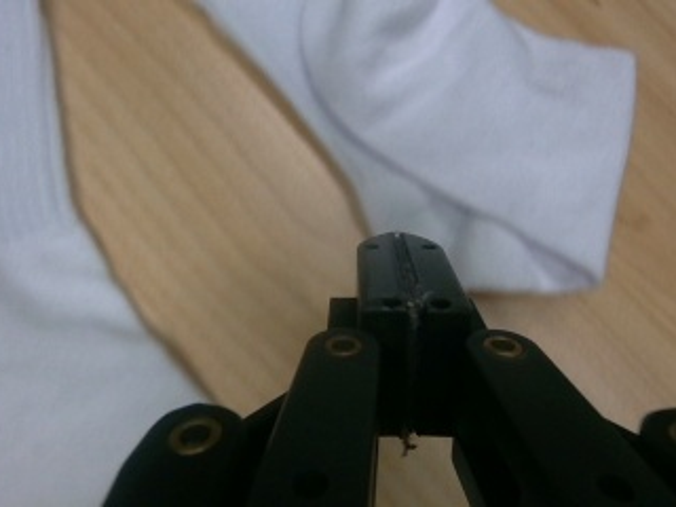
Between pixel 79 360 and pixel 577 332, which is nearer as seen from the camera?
pixel 79 360

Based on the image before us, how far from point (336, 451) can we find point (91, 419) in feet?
0.306

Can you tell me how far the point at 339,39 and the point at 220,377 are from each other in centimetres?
11.1

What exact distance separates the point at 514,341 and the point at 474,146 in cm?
8.3

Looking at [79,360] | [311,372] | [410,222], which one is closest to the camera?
[311,372]

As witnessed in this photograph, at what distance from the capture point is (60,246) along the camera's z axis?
0.423 feet

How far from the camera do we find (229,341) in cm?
13.1

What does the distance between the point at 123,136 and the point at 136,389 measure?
0.249ft

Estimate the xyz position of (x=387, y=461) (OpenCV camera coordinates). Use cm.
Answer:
(1.4, 5.7, 12.5)

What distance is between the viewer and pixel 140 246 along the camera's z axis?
0.134 meters

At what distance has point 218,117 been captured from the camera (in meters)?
0.148

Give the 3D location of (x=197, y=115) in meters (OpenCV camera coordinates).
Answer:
(-0.045, -0.044, 0.147)

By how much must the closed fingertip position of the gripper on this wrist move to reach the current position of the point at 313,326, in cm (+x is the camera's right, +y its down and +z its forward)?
(-1.9, 1.5, 2.3)

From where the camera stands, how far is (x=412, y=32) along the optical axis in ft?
0.467

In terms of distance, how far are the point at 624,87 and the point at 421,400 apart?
0.434 ft

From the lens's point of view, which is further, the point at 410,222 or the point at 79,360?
the point at 410,222

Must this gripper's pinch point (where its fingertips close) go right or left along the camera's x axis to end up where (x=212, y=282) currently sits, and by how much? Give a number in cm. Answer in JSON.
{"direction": "left", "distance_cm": 4.8}

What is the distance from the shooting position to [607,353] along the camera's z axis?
0.478 feet

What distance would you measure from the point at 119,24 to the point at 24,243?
78mm

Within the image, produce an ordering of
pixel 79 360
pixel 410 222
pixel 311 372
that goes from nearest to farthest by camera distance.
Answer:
pixel 311 372, pixel 79 360, pixel 410 222

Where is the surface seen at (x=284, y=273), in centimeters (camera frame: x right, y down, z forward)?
(-1.6, 0.6, 13.8)

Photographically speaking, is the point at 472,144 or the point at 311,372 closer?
the point at 311,372

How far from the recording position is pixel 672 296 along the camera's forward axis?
6.10 inches

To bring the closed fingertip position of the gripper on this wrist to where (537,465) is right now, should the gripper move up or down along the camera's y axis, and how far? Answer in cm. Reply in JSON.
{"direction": "down", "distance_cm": 1.7}

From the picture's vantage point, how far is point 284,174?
0.479 feet

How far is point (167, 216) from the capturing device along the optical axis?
138 millimetres

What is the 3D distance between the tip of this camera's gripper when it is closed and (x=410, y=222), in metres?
0.035
